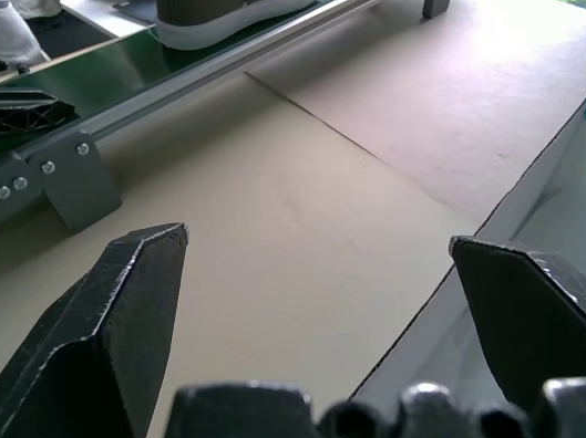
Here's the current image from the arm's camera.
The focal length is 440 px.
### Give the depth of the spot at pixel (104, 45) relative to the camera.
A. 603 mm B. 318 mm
B. 318 mm

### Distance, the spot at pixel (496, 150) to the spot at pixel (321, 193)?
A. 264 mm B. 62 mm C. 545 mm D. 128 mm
D. 128 mm

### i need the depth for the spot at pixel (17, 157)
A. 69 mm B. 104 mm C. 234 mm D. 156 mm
C. 234 mm

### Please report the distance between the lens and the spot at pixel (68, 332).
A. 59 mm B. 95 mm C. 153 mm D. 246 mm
A. 59 mm

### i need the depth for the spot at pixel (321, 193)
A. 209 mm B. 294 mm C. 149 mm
B. 294 mm

